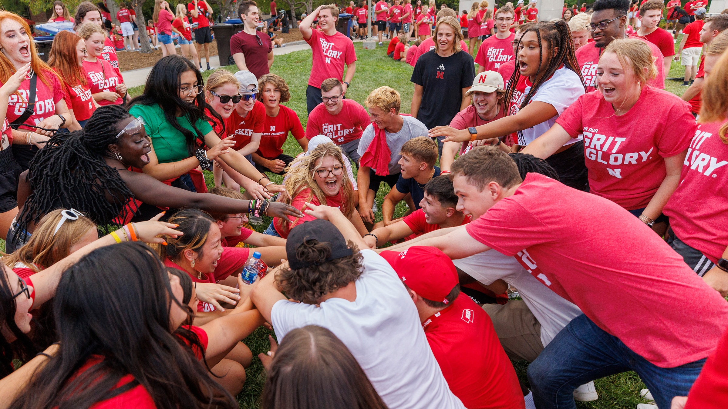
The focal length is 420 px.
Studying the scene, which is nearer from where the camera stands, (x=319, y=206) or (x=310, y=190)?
(x=319, y=206)

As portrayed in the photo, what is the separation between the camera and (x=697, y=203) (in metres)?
2.73

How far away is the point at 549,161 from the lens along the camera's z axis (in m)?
3.91

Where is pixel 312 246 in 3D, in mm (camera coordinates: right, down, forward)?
(-263, 214, 2184)

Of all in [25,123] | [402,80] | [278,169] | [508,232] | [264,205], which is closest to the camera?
[508,232]

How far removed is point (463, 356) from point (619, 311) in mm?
813

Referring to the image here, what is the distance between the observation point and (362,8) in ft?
82.7

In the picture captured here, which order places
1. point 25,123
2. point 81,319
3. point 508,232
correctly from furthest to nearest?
point 25,123
point 508,232
point 81,319

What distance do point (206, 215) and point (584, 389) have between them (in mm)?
2907

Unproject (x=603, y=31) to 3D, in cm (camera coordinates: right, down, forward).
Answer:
(260, -188, 461)

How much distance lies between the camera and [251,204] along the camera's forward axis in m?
3.53

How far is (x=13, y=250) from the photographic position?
11.0 feet

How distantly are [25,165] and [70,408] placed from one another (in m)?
3.81

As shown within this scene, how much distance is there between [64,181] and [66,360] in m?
1.94

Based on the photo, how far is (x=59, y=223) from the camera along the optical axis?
2.62 metres

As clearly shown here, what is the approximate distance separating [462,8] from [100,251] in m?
26.7

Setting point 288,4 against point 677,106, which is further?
point 288,4

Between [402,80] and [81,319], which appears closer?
[81,319]

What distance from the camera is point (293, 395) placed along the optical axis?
141cm

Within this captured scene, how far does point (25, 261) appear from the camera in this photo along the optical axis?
260cm

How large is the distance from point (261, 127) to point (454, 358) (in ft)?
13.4

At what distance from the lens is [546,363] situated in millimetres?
2461

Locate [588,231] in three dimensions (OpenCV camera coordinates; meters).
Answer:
(1.12, 0.14, 2.12)
